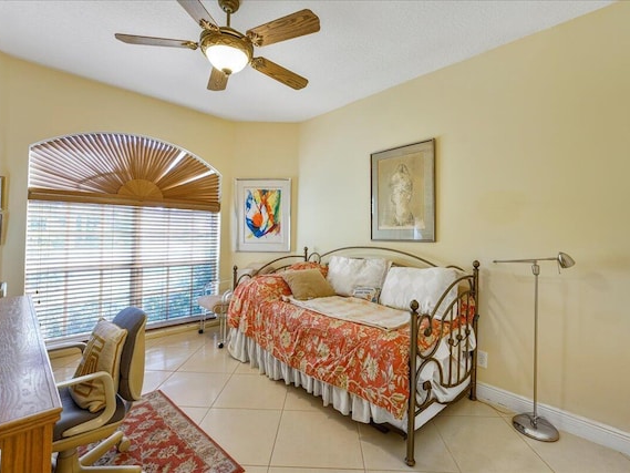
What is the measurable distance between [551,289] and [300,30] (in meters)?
2.32

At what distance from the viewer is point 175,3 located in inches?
77.5

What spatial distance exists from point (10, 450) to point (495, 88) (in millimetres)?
3170

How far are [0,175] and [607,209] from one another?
461 centimetres

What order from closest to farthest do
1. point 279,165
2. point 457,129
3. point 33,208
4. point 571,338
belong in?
point 571,338
point 457,129
point 33,208
point 279,165

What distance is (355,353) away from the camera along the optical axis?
70.5 inches

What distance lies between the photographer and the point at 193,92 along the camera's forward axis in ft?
10.5

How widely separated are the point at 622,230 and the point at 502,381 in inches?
51.1

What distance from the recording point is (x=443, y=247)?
2.51 metres

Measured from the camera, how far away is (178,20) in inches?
82.9

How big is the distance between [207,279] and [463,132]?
343 cm

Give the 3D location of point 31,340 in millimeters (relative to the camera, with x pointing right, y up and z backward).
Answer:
(-1320, -487, -1428)

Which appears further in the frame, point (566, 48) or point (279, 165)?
point (279, 165)

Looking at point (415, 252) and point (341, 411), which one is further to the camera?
point (415, 252)

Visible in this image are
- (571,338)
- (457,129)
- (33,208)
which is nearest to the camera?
(571,338)

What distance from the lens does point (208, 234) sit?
13.1 ft

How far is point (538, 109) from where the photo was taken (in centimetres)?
200

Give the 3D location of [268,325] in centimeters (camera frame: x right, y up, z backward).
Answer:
(-39, -76, -250)

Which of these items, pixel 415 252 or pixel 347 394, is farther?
pixel 415 252

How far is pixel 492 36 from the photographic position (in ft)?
6.89

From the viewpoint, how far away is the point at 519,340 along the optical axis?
6.76ft

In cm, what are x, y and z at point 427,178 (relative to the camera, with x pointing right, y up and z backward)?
(103, 52, -259)

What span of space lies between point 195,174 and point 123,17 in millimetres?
1886
